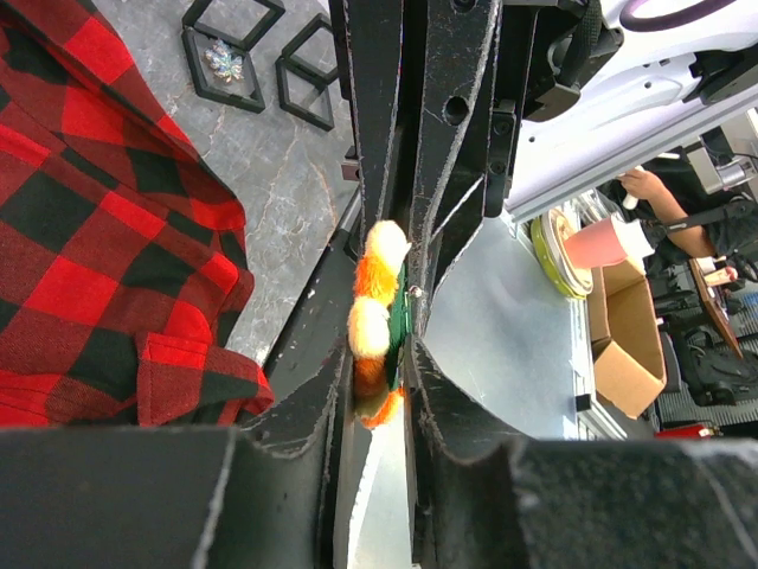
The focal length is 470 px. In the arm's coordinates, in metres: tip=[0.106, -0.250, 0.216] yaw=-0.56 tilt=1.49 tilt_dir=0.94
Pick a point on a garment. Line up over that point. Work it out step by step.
Garment: at (127, 281)
Going straight down, the gripper lands at: (145, 453)
Offset right in the image ~ -0.041 m
Offset up in the image ~ 0.099 m
Image right, in the arm's axes = (cos(yaw), sin(yaw)) = (cos(-0.56), sin(-0.56)) = (0.847, -0.531)
Image up, in the arm's axes = (-sin(yaw), cos(yaw)) = (0.531, 0.847)
Move = offset right * image right + offset up * image up = -0.041 * (0.847, -0.531) + 0.099 * (0.531, 0.847) = (0.018, 0.106) m
Goal = tip + move = (0.106, -0.250) + (0.018, 0.106) = (0.124, -0.144) m
Distance to move = sqrt(0.018**2 + 0.106**2) = 0.108 m
Lined up before the move (within 0.02 m)? 0.108 >= 0.02, so no
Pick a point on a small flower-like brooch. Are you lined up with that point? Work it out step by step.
Small flower-like brooch: at (227, 65)
Going straight down, the gripper lands at: (145, 453)
Offset right in the image ~ -0.027 m, after correcting for the viewing angle (in raw pixels, the point is right of the landing spot)
Offset up in the image ~ 0.348 m
Image right, in the arm's axes = (cos(yaw), sin(yaw)) = (cos(-0.56), sin(-0.56)) = (0.847, -0.531)
Image up, in the arm's axes = (-sin(yaw), cos(yaw)) = (0.531, 0.847)
Move = offset right * image right + offset up * image up = -0.027 * (0.847, -0.531) + 0.348 * (0.531, 0.847) = (0.162, 0.309) m
Goal = tip + move = (0.106, -0.250) + (0.162, 0.309) = (0.268, 0.059) m
Distance to move = sqrt(0.162**2 + 0.309**2) = 0.349 m
Lined up (within 0.02 m)? 0.349 >= 0.02, so no
